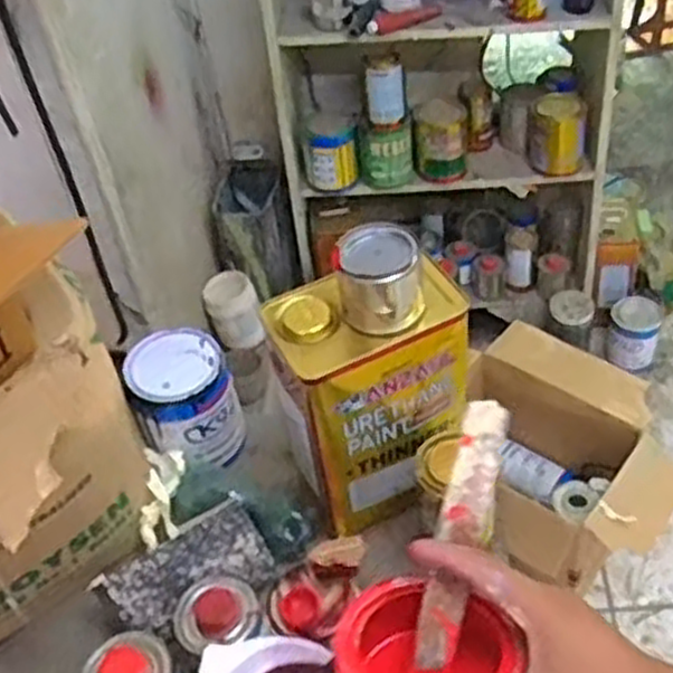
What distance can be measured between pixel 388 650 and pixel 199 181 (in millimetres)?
1412

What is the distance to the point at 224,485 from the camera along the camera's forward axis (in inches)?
36.23

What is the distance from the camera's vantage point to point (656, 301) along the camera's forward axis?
200.0 centimetres

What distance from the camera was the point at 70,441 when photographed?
2.507 feet

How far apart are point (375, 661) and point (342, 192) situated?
53.14 inches

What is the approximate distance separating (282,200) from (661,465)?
0.911 meters

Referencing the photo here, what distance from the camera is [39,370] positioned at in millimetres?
699

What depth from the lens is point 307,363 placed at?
2.413 ft

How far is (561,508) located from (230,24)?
120.1 centimetres

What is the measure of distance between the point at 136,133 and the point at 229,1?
575mm

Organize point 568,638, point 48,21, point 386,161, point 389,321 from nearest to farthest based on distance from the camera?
point 568,638
point 389,321
point 48,21
point 386,161

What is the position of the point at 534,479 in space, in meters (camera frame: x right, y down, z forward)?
(0.389, 0.278, 1.704)

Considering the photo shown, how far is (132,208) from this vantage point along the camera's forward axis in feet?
4.473

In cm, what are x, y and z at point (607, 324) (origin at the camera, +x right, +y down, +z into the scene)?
(61.9, -2.6, 195.2)

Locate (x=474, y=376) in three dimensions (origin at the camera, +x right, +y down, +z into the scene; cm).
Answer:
(26.4, 7.5, 165.8)

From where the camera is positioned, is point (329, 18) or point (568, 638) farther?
point (329, 18)

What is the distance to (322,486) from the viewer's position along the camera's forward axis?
839 mm

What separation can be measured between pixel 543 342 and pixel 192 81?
896 mm

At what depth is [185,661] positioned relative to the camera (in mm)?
775

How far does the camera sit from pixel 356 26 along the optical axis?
1.515 m

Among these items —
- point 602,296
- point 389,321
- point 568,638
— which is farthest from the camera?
point 602,296

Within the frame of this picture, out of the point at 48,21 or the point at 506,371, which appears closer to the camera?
the point at 48,21

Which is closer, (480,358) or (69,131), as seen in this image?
(69,131)
